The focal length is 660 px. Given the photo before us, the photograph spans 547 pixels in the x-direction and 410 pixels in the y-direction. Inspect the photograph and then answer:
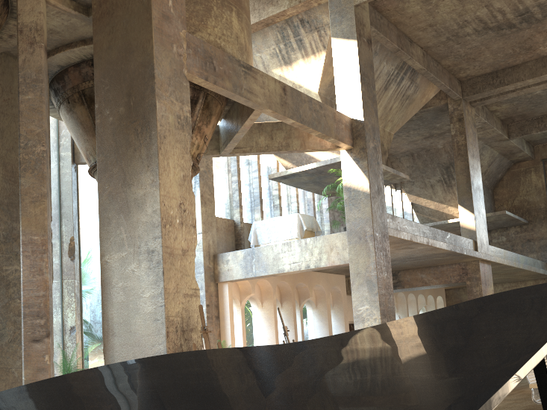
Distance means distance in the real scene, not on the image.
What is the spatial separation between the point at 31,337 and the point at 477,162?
54.1 ft

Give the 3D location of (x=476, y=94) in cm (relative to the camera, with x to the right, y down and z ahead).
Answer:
(605, -327, 2050)

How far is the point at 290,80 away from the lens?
1690cm

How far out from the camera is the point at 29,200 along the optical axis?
26.0 ft

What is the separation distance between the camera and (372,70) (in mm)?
14903

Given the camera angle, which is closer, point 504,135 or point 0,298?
point 0,298

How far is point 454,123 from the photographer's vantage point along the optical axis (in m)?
20.7

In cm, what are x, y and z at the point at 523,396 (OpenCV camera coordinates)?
(653, 501, 1714)

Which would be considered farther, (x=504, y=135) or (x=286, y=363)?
(x=504, y=135)

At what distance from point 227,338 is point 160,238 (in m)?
8.94

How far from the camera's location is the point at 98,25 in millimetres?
8684

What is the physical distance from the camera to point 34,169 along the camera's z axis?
803 centimetres

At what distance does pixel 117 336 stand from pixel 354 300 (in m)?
6.89

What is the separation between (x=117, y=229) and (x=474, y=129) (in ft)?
51.9

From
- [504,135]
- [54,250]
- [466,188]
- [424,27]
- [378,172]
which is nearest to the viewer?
[378,172]

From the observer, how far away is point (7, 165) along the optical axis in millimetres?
10036

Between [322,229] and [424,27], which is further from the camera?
[322,229]

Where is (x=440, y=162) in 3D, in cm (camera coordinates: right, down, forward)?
(638, -160, 2587)

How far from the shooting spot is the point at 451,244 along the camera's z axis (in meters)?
18.1

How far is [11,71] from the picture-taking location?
1047 cm

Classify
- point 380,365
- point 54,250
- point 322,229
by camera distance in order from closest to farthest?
point 380,365, point 322,229, point 54,250

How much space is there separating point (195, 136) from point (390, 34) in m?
7.30

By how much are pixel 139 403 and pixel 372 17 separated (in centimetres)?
1585
